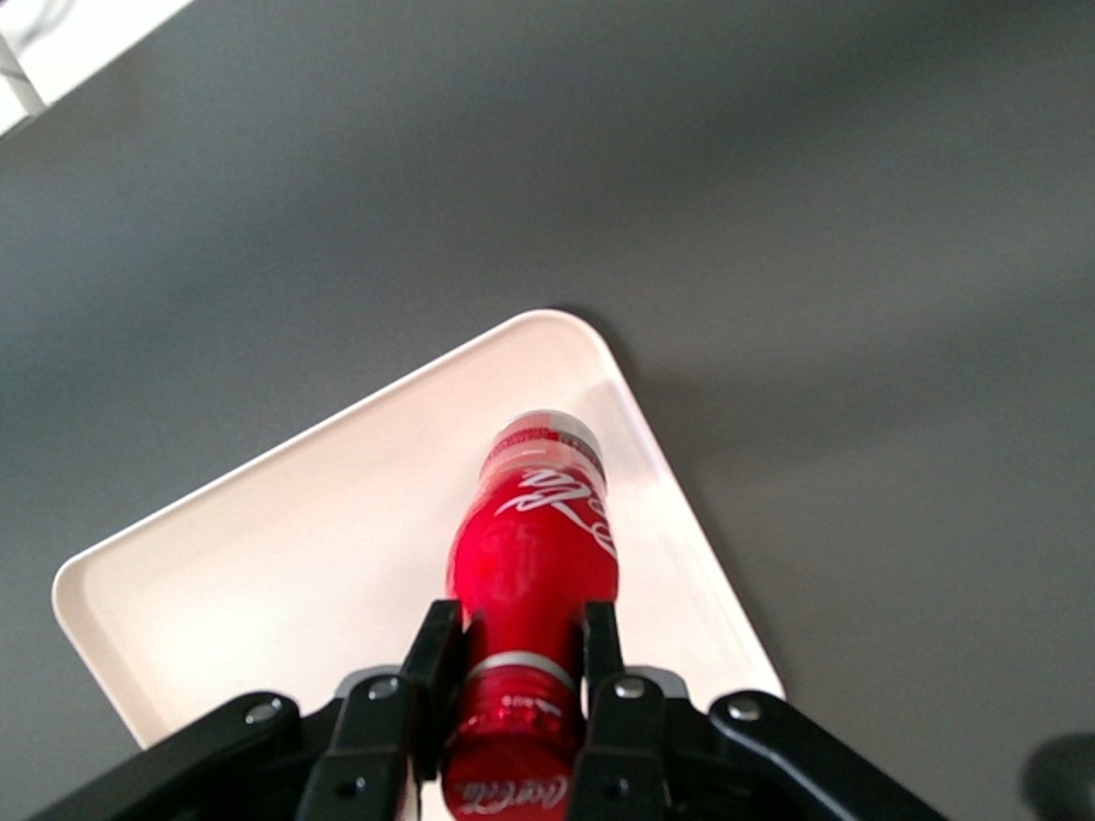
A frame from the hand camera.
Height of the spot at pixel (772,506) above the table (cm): 0.0
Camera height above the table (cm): 32.5
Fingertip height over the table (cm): 18.6
